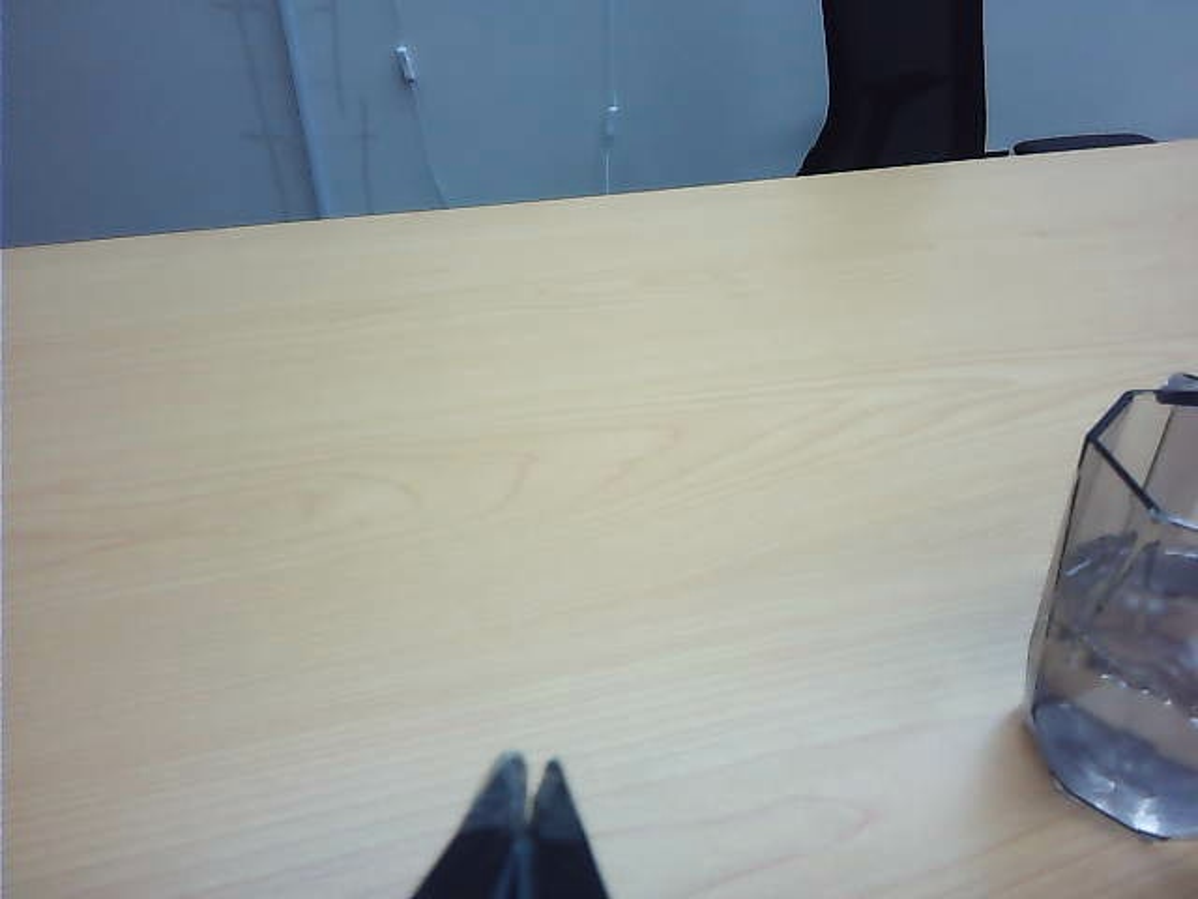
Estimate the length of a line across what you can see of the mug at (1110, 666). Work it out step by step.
Real size ≈ 11.5 cm
Opposite edges: (1110, 405), (1110, 819)
Size in the image = 819 - 405 = 414 px
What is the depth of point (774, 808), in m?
0.243
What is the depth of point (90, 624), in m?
0.306
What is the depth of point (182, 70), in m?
1.576
